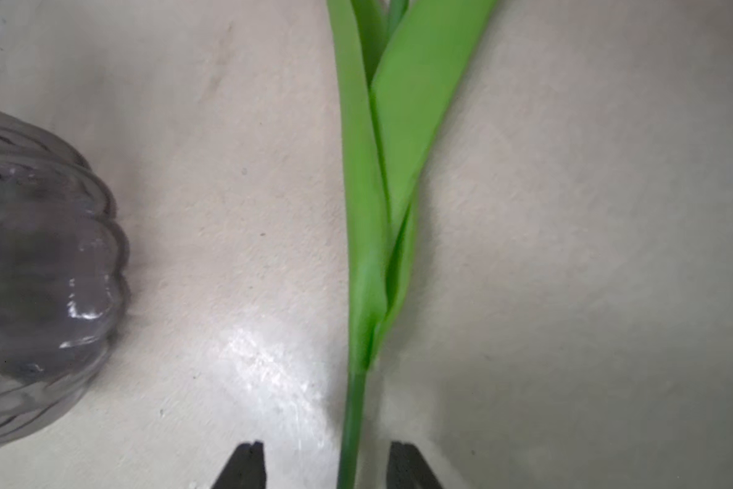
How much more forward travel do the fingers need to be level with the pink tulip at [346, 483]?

Still 1 cm.

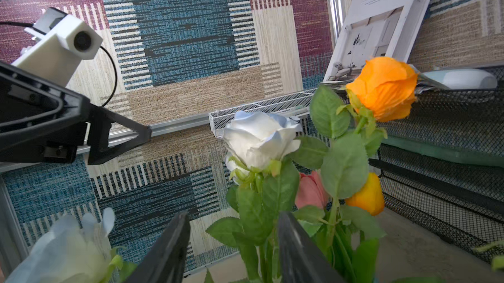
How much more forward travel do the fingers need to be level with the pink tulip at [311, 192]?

Still 9 cm.

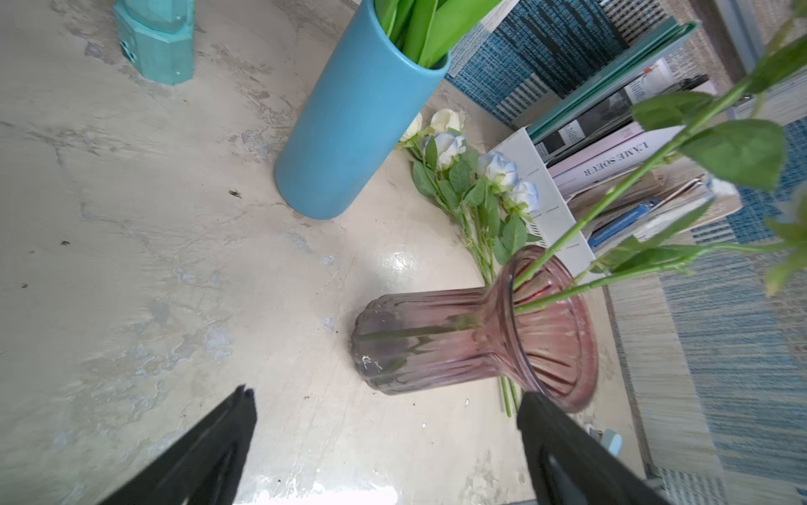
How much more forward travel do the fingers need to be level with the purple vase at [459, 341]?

Still 10 cm.

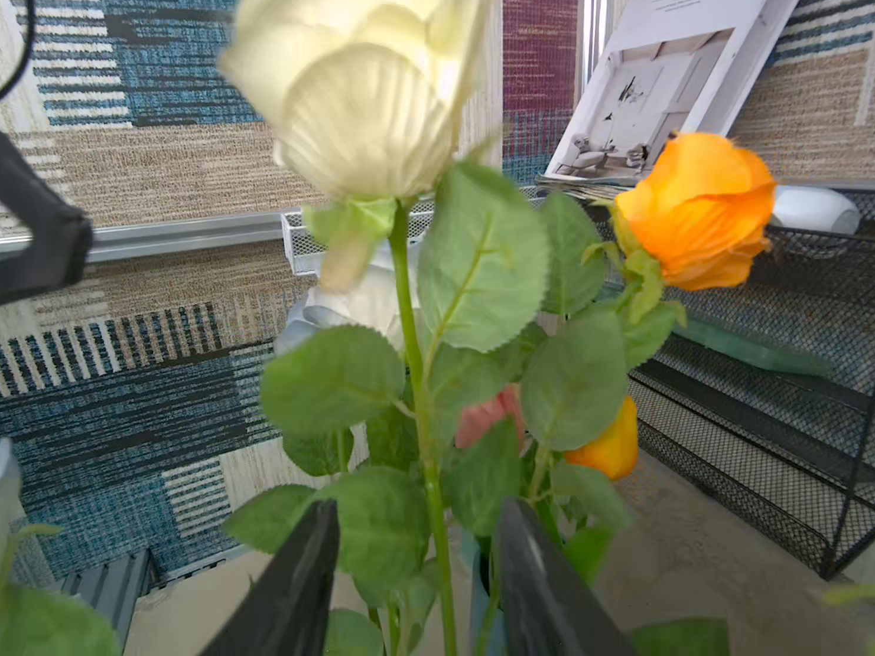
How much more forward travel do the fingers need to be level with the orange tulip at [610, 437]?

Still 7 cm.

